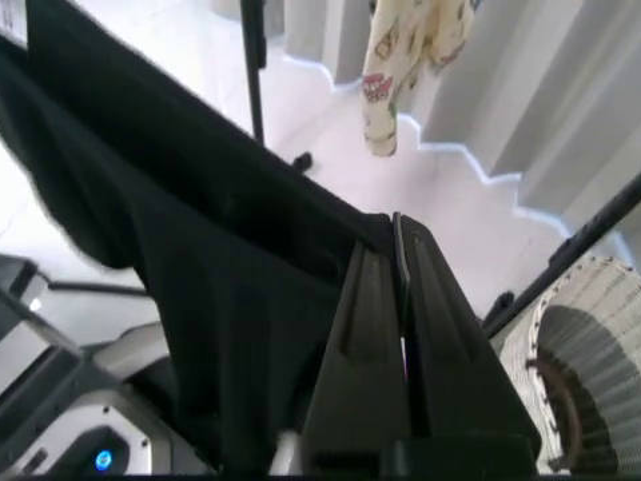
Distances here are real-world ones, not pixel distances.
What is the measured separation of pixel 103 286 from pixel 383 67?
33.90 inches

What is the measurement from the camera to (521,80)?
3.404 feet

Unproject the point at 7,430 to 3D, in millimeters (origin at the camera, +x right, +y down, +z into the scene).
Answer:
(-347, 212, 503)

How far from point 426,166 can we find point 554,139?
1.282ft

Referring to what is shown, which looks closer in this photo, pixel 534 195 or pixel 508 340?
pixel 508 340

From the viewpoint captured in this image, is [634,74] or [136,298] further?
[136,298]

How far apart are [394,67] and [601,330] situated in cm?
65.1

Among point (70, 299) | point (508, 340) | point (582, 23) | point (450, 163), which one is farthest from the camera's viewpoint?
point (450, 163)

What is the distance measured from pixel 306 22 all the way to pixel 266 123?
358 millimetres

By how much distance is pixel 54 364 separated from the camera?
52.2cm

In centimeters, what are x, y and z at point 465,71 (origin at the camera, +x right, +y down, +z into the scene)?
(39.0, -45.3, 112.2)

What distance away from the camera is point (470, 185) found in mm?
1311

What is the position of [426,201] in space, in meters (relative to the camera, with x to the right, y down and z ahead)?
(0.326, -0.120, 1.289)

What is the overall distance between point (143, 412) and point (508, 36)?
1076 mm

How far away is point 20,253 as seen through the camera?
1.120m

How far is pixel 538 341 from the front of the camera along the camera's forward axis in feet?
2.992

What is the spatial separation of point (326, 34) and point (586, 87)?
81.0 centimetres

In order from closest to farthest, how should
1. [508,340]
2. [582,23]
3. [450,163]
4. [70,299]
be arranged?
1. [508,340]
2. [582,23]
3. [70,299]
4. [450,163]

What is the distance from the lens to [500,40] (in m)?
1.020

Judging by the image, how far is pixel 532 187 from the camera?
1184 millimetres

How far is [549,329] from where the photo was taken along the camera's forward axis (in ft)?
2.886

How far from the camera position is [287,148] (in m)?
1.377

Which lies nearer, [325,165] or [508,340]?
[508,340]
